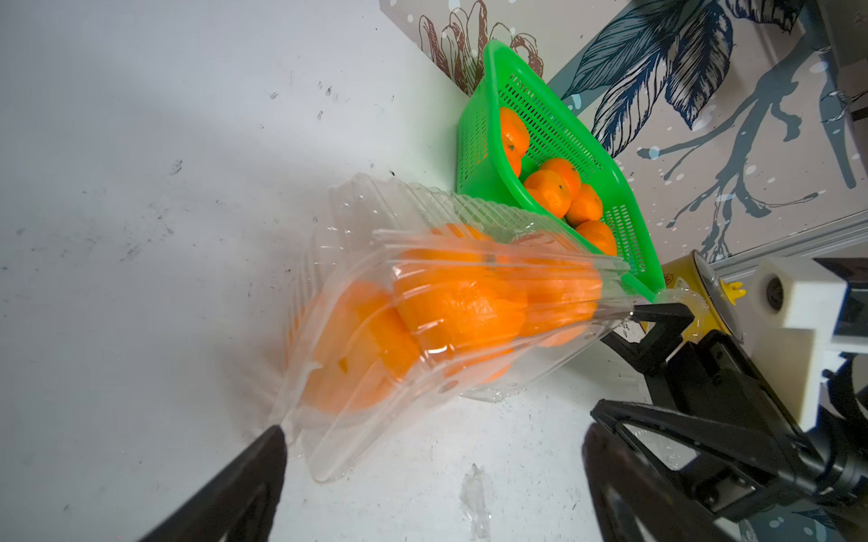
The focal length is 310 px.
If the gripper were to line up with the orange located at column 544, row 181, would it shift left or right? right
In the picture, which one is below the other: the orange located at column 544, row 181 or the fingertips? the fingertips
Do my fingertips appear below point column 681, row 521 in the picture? no
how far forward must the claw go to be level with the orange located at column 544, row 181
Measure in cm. 37.2
